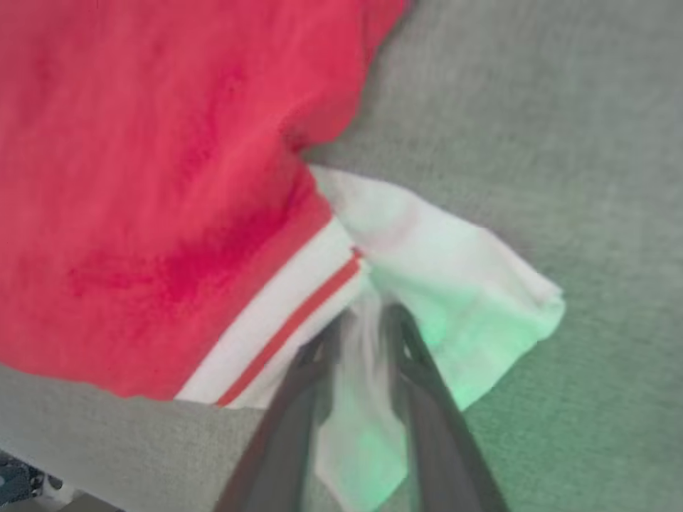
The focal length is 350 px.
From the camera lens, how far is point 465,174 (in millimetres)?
103

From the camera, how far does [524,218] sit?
10.0cm

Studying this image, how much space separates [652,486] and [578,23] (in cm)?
13.9

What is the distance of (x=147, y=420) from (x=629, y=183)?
0.588 ft

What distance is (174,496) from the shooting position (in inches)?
5.26

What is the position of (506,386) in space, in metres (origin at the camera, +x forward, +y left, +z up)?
(0.105, -0.050, -0.040)

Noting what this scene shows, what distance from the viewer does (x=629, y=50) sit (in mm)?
92

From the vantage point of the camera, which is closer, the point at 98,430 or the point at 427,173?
the point at 427,173

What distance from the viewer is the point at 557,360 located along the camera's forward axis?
0.102 m

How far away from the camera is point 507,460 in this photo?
0.107 meters

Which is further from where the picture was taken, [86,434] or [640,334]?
[86,434]

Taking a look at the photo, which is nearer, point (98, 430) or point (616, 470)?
point (616, 470)

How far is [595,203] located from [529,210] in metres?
0.018

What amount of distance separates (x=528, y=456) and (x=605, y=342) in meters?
0.042

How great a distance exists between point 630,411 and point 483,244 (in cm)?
6.8

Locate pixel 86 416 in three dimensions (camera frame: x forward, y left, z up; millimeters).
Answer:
(140, 101, -64)

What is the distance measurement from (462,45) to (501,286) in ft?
0.232

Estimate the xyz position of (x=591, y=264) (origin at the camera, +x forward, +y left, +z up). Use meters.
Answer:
(0.098, -0.072, -0.003)

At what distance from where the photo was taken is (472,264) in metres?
0.090

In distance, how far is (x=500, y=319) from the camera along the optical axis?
92mm

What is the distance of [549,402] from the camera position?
0.338 feet
